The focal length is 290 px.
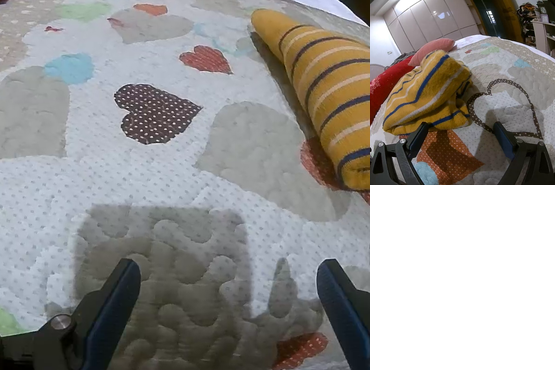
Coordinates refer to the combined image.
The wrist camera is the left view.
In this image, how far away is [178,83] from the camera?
260mm

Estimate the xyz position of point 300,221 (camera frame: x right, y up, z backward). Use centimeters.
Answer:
(7.5, -2.4, -17.8)

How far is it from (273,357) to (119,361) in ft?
0.305

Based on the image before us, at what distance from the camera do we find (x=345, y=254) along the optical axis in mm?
172

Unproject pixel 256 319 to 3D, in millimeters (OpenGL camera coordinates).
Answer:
(39, -77, -149)

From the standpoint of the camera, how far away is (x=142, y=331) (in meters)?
0.138

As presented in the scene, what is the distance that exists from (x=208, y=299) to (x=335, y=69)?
0.202m

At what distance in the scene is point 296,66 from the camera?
241 millimetres

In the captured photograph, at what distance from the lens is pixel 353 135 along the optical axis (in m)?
0.179

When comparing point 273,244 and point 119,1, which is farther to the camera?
point 119,1

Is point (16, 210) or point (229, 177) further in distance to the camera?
point (229, 177)

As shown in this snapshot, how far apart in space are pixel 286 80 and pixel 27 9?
383mm

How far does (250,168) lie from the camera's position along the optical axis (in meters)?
0.202

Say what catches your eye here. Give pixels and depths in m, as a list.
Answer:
- heart-patterned quilt (138, 199): 0.169 m

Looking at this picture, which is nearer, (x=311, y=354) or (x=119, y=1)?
(x=311, y=354)

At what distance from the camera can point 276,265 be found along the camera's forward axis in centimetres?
16.1

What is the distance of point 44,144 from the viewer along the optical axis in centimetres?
18.4

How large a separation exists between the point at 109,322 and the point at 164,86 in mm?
216
